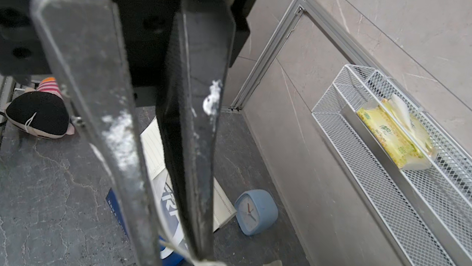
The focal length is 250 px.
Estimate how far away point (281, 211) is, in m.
0.751
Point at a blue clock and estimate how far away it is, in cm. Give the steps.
Location: (255, 205)
Edge pixels: (237, 219), (274, 201)
Size in pixels = sqrt((274 - 237)^2 + (219 - 201)^2) = 41 px
Actual size: about 10.5 cm
Distance from the camera = focal length * actual size / size in pixels = 250 * 10.5 / 41 = 64.0 cm
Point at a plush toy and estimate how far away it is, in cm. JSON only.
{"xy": [36, 111], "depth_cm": 51.4}
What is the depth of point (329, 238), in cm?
67.2
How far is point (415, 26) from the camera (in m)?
0.521
